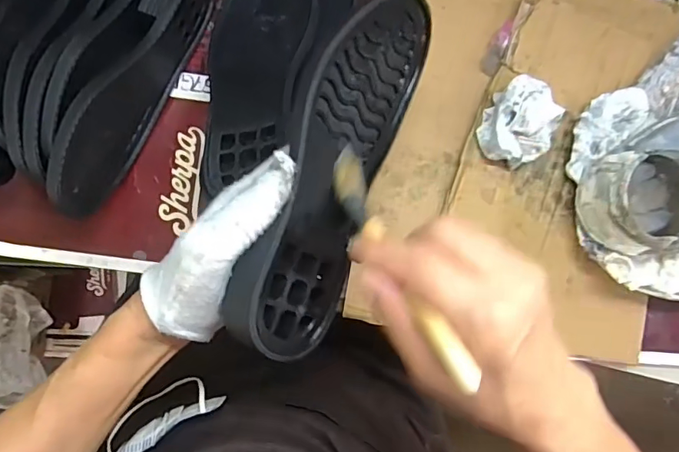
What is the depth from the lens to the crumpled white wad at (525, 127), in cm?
39.3
